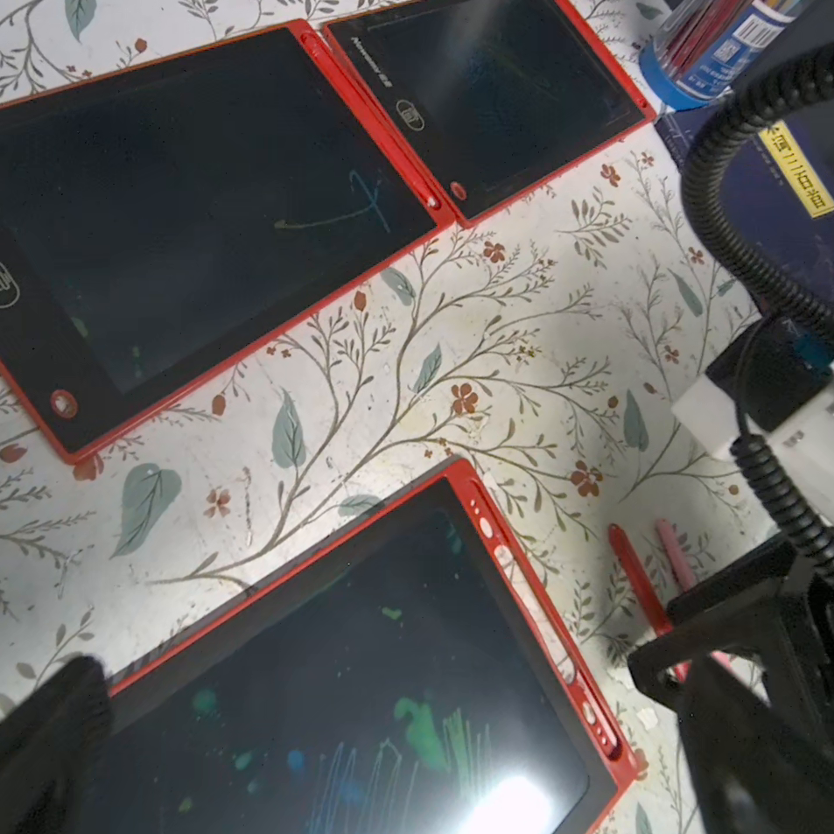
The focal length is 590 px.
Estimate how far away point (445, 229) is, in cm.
32.7
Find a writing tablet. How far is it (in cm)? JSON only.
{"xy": [136, 214], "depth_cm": 25.8}
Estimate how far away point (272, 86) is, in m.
0.31
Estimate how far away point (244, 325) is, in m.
0.26
